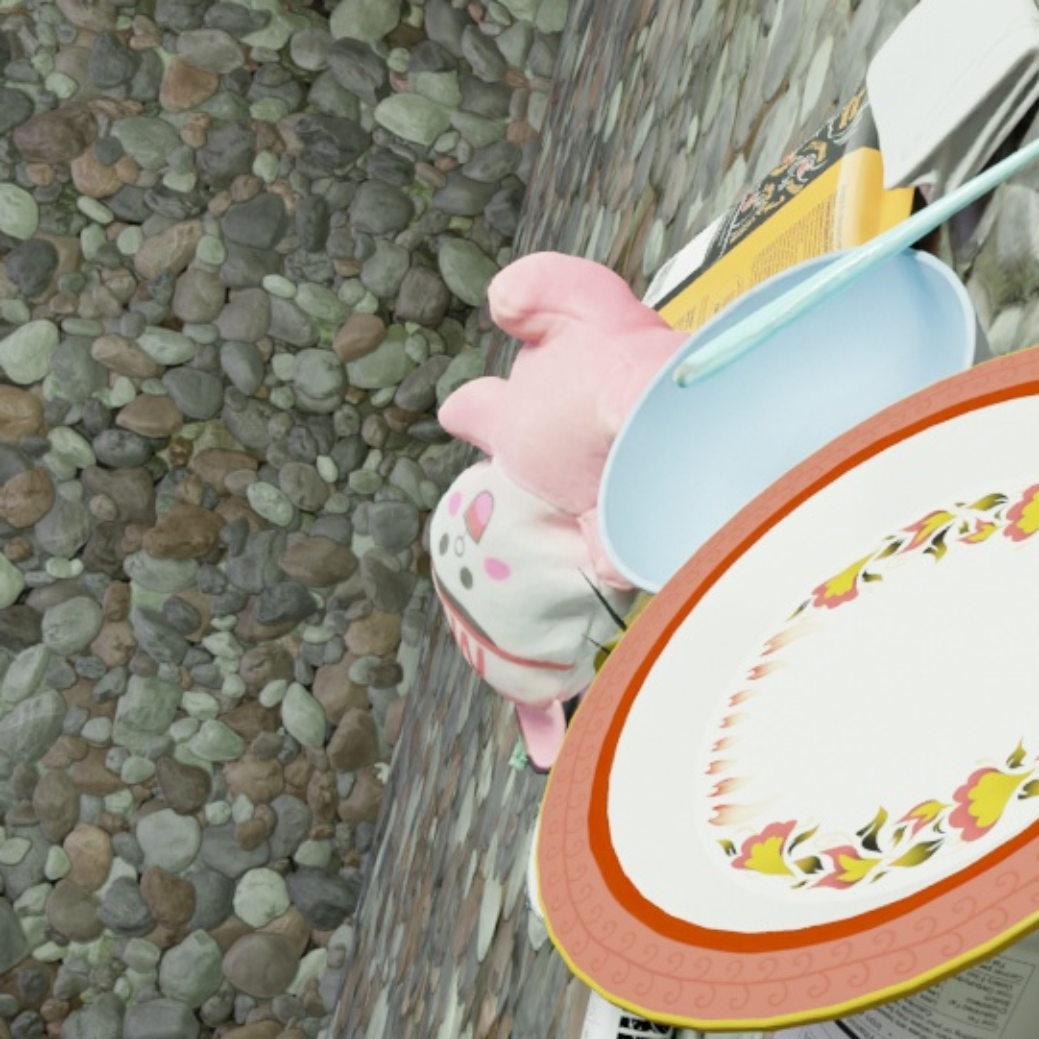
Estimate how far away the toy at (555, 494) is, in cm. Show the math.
Endpoints: (581, 257), (528, 760)
Actual span ≈ 22.2 cm
Span in the image = √((581 - 528)² + (760 - 257)²) = 506 px
Focal length ≈ 1760 px
Distance from the camera = focal length × actual span / span in the image = 1760 × 22.2 / 506 = 77.2 cm
